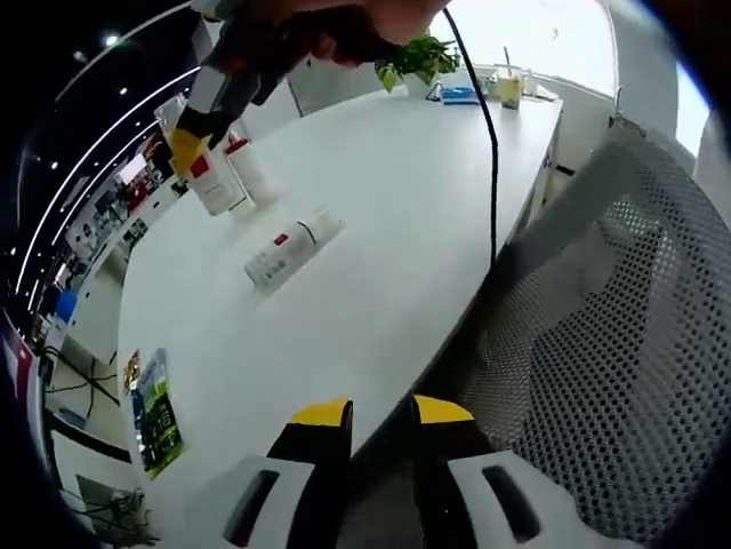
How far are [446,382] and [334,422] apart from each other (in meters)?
0.105

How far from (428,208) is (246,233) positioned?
0.903 feet

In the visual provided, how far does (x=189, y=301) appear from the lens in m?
0.271

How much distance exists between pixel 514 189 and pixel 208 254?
481 millimetres

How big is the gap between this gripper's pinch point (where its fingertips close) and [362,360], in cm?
5.3

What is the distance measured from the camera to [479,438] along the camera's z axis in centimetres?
7.2

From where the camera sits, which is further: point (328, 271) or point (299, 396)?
point (328, 271)

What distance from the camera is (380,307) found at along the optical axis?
7.94 inches

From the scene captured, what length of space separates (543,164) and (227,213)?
620 mm

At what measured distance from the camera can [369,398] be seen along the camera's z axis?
157 millimetres

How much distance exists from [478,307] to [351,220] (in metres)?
0.180

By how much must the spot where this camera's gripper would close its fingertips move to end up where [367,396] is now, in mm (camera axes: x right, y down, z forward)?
(-4, 25, 34)

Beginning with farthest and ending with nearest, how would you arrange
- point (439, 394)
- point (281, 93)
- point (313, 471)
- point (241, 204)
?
point (281, 93) → point (241, 204) → point (439, 394) → point (313, 471)

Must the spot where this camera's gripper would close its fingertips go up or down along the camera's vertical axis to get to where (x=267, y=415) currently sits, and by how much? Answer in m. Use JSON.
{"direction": "down", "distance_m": 0.051}

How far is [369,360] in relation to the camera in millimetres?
175

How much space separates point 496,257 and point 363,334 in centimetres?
14.0

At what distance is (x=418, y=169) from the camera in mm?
336

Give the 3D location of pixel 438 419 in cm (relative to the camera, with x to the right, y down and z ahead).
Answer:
(2.6, 5.5, 8.9)

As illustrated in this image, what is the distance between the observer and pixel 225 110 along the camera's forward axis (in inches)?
3.87

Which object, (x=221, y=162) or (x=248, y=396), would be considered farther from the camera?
(x=221, y=162)

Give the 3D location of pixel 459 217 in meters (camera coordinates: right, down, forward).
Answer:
(0.093, -0.079, 0.250)

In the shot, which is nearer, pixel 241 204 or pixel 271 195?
pixel 241 204

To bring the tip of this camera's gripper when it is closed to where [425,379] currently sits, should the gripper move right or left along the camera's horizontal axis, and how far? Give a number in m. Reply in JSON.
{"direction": "right", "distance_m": 0.038}

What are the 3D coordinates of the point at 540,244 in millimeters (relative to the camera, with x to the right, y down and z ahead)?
(143, -39, 172)

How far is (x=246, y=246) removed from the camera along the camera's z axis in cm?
30.9

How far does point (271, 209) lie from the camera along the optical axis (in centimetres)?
35.9

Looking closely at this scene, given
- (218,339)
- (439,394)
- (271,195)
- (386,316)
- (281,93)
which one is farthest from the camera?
(281,93)
